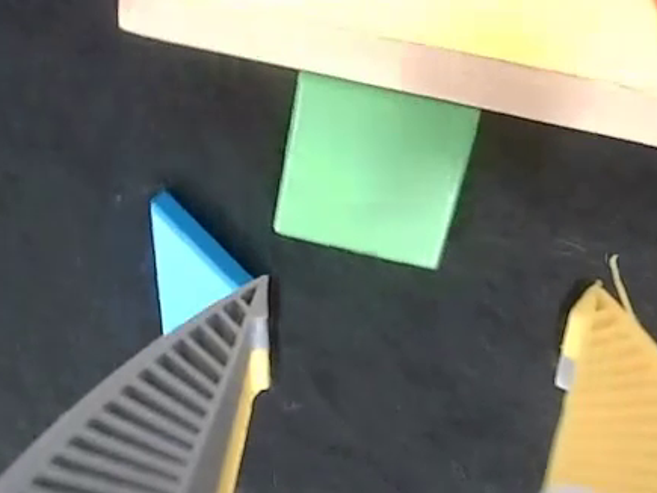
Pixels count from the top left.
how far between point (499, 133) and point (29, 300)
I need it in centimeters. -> Roughly 12.7 centimetres.
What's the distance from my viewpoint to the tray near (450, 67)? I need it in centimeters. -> Roughly 12.7 centimetres.
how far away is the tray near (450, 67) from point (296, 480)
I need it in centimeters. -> Roughly 12.4 centimetres.
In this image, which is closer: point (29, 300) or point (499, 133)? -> Point (499, 133).
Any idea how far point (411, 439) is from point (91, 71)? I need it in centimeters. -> Roughly 12.0 centimetres.
